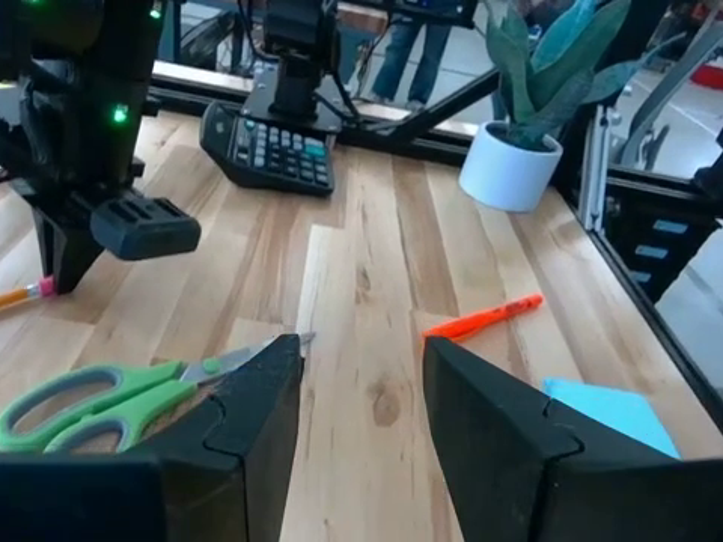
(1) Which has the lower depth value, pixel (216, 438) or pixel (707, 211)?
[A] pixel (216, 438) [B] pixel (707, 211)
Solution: [A]
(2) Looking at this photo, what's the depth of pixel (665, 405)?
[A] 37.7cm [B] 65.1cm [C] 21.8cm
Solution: [A]
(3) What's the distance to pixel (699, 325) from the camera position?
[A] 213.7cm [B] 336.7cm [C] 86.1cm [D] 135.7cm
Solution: [A]
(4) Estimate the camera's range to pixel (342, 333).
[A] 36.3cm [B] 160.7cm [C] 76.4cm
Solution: [A]
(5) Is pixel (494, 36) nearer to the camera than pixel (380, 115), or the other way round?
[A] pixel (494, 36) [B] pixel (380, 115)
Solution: [A]
